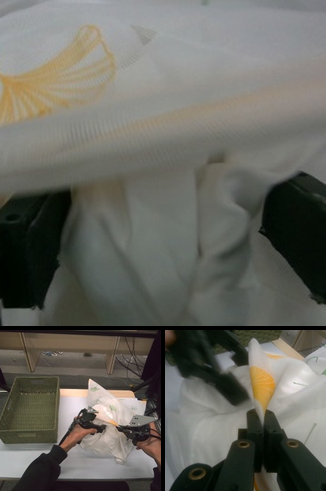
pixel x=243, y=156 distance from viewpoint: 9 cm
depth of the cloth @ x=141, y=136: 9 cm
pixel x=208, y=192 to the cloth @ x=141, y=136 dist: 3 cm
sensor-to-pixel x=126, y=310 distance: 9 cm
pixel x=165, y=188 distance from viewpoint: 9 cm
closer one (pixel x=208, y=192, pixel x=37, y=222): Pixel x=37, y=222
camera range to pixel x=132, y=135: 9 cm
